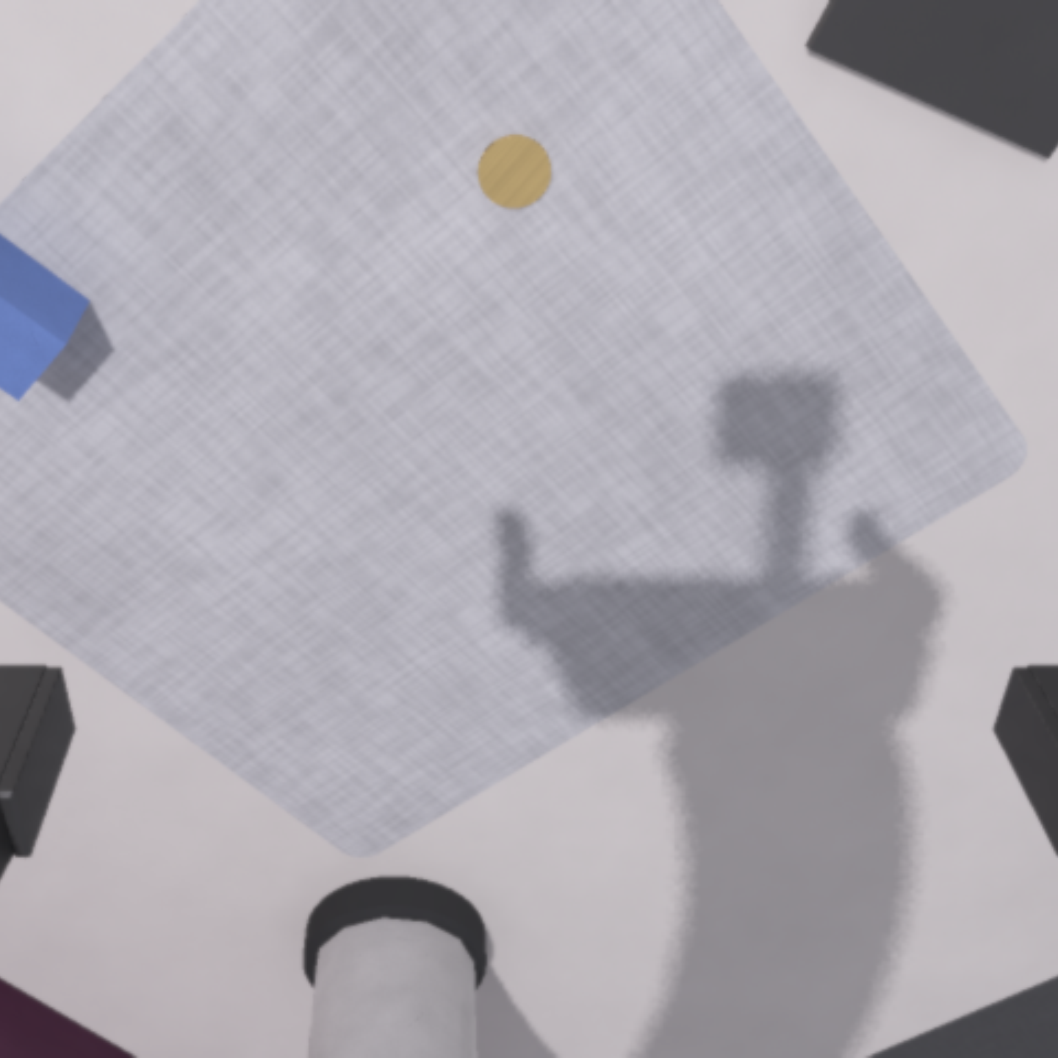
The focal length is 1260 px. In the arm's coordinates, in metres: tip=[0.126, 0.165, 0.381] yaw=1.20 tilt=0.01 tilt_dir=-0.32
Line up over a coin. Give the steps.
Coin: pixel (514, 170)
Going straight down, the gripper lands at: (481, 42)
Offset right in the image ≈ 0.011 m
Offset up in the image ≈ -0.039 m
Image right, in the arm's axes = (cos(yaw), sin(yaw)) = (cos(1.20), sin(1.20)) = (0.362, 0.932)
Image up, in the arm's axes = (-sin(yaw), cos(yaw)) = (-0.932, 0.362)
Move = offset right · image right + offset up · image up = 0.011 · (0.362, 0.932) + (-0.039) · (-0.932, 0.362) = (0.040, -0.004) m
Goal = tip + move = (0.126, 0.165) + (0.040, -0.004) = (0.166, 0.161) m
Length of the move = √(0.040² + (-0.004)²) = 0.040 m
Lined up to begin with (within 0.02 m)? 0.040 ≥ 0.02, so no
